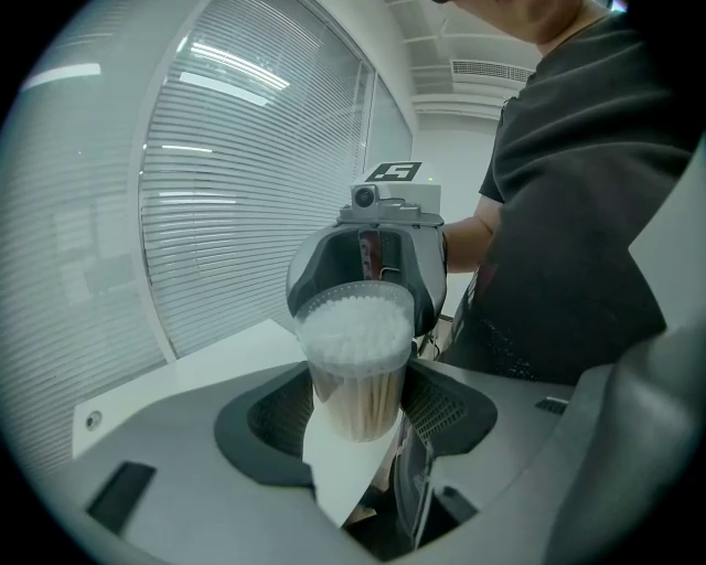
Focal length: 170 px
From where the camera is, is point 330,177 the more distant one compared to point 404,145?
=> No.
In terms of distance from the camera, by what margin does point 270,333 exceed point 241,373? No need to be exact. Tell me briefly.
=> 0.19 metres.
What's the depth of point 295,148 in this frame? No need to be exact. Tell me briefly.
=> About 0.54 metres.
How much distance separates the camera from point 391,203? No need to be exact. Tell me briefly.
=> I'd estimate 0.14 metres.
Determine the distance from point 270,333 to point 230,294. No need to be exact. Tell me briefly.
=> That's roughly 0.21 metres.
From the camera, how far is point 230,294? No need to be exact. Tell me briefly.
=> 0.50 metres.
